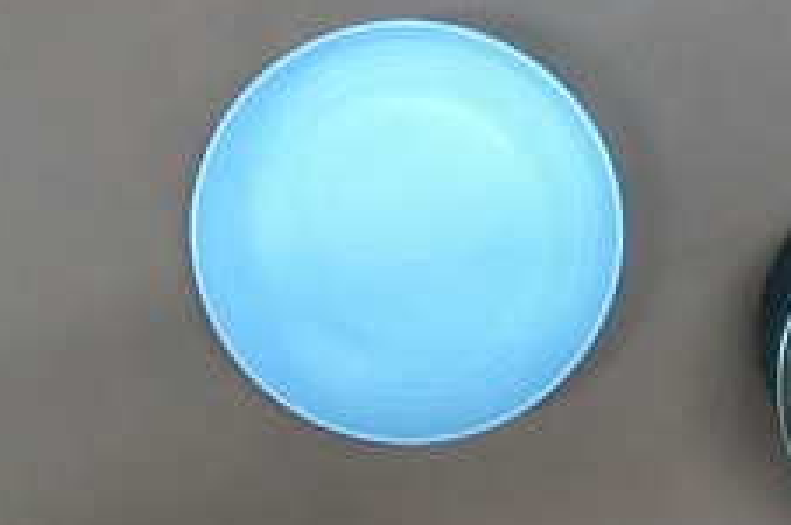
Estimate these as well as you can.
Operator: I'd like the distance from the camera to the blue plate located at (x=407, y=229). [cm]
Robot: 64.4 centimeters
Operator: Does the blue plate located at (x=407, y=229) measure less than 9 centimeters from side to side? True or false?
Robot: False
